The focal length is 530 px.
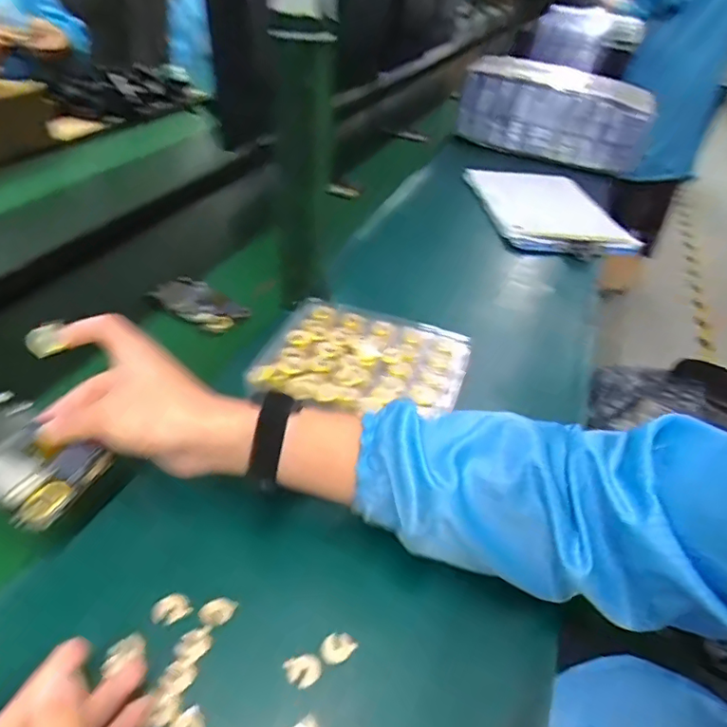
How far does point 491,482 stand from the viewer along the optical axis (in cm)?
34.7

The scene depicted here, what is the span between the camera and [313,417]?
377 mm

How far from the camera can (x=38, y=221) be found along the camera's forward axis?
31.28 inches

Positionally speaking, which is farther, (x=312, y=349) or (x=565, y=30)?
(x=565, y=30)

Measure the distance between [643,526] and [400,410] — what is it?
6.25 inches

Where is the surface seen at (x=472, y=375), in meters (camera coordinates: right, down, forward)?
(0.165, 0.018, 0.812)

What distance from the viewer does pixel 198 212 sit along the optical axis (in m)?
1.029

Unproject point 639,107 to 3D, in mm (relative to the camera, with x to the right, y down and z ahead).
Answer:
(584, -541, 1129)

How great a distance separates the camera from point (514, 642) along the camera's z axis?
1.242ft

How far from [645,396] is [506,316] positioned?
0.225 meters

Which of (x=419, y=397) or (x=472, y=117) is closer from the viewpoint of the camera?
(x=419, y=397)

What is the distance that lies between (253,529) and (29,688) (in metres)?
0.166

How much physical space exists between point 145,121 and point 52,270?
0.584m

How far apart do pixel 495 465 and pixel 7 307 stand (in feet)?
2.518

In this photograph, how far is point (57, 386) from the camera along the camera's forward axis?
83.5cm

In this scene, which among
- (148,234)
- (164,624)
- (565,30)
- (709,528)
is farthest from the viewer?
(565,30)

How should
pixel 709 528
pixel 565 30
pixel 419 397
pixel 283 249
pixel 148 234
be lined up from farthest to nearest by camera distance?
pixel 565 30
pixel 148 234
pixel 283 249
pixel 419 397
pixel 709 528

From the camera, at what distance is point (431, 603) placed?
39.2cm

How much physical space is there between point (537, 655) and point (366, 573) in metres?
0.131

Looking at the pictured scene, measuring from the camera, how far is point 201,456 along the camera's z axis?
36.1 cm

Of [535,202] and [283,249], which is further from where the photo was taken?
[535,202]

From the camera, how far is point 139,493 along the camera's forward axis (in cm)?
39.8

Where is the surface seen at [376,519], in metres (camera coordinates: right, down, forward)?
(0.009, 0.110, 0.376)
